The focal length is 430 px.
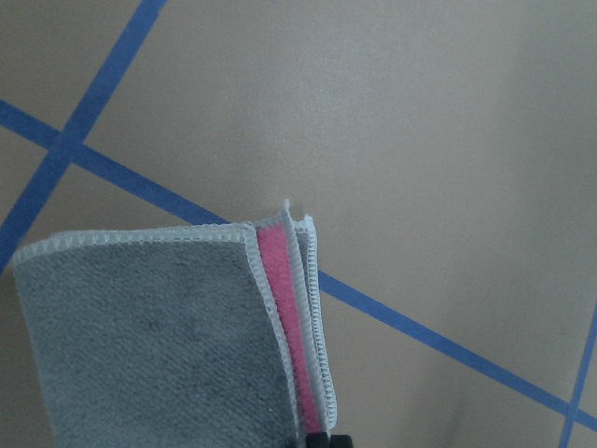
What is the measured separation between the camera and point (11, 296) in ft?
0.62

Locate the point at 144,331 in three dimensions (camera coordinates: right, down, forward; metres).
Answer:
(-0.068, 0.047, 0.191)

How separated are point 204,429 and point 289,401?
0.04 m

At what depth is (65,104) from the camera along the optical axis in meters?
0.20

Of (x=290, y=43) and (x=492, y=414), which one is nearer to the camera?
(x=290, y=43)

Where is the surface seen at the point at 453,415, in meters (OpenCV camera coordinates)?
(0.104, 0.127, 0.289)

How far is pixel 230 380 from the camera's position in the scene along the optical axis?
0.613ft

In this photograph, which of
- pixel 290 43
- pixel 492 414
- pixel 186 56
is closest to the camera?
pixel 186 56

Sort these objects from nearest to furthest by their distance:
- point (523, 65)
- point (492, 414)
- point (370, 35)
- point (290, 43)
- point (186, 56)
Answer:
point (186, 56)
point (290, 43)
point (370, 35)
point (492, 414)
point (523, 65)

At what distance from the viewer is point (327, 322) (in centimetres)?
25.4

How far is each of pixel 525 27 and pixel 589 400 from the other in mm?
300

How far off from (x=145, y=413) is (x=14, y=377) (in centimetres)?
6.0

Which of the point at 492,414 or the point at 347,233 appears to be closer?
the point at 347,233

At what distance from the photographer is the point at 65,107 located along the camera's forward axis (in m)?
0.20

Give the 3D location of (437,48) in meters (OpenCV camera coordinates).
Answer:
(0.096, -0.123, 0.299)

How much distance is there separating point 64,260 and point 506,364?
29.1 centimetres

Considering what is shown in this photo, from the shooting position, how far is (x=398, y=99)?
0.28m

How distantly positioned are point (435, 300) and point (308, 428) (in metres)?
0.14

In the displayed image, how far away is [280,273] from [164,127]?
9.6 cm

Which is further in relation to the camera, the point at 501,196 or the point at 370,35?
the point at 501,196

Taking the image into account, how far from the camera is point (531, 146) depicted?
33.3 cm

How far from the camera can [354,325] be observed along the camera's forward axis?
262 mm

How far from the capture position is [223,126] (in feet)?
0.77
